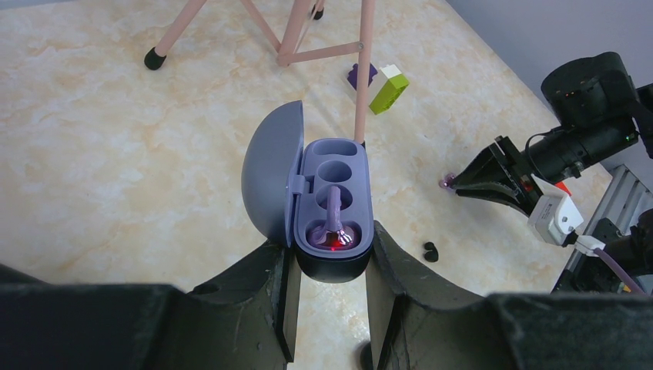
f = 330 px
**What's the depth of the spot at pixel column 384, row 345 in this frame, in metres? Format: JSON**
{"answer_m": 0.07}

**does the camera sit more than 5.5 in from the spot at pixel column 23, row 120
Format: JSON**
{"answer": true}

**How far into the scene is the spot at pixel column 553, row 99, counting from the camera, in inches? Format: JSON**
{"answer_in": 14}

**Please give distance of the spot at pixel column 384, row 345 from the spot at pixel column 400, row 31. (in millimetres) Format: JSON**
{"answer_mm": 688}

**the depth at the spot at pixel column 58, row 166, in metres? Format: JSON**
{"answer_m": 0.33}

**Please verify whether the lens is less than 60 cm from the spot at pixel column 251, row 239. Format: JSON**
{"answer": true}

